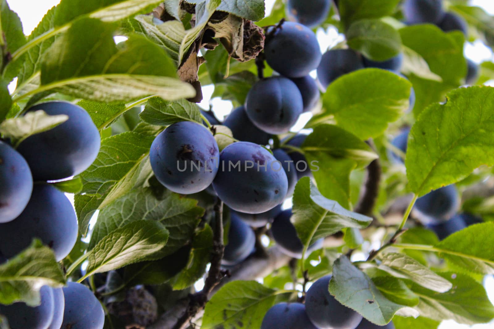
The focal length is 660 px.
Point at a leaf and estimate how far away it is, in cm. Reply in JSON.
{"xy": [364, 102], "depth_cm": 37.3}
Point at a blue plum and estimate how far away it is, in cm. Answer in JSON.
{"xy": [61, 143], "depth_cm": 23.6}
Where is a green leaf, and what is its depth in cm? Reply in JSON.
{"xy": [152, 211], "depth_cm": 32.3}
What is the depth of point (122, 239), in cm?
28.9
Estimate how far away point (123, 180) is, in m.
0.305
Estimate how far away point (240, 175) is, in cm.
28.9
